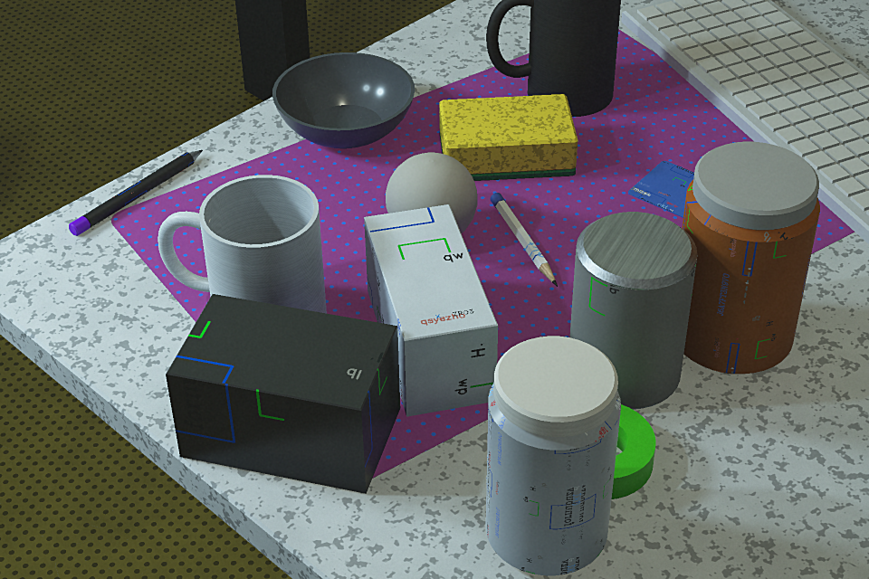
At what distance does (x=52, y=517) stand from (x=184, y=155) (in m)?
1.065

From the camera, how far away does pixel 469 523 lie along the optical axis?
0.883 meters

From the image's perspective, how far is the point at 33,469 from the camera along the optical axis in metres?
2.141

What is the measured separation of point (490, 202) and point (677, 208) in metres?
0.141

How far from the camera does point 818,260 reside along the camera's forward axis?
106.7cm

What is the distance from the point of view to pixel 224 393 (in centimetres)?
87.4

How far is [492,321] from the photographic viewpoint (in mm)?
918

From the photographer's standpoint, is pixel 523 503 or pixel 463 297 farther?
pixel 463 297

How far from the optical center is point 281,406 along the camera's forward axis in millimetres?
869

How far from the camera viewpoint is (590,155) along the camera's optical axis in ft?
3.831

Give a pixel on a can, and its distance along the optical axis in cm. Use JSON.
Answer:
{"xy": [635, 300], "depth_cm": 88.8}

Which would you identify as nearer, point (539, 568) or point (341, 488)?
point (539, 568)

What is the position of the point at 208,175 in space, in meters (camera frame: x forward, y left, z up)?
(1.152, 0.176, 0.089)

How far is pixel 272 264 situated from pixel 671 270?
0.824ft

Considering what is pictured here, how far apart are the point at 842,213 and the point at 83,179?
184.4 cm

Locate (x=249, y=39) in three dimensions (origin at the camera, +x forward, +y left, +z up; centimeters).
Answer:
(279.1, 34.9, 47.2)

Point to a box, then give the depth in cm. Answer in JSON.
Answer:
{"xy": [286, 392], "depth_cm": 86.4}

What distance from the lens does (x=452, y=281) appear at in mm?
947

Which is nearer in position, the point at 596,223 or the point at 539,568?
the point at 539,568
